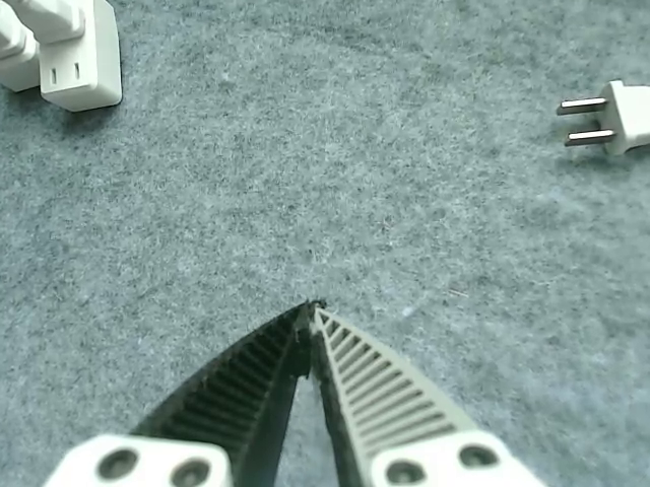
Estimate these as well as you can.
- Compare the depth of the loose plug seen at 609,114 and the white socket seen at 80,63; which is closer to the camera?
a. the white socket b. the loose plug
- b
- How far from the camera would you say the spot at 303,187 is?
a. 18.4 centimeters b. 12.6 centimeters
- a
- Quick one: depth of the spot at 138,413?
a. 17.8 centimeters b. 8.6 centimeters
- a
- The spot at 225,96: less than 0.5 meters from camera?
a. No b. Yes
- b
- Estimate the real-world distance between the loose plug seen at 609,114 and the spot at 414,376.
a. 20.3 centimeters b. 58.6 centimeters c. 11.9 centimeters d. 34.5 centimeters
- c
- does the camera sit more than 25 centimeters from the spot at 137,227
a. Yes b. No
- b
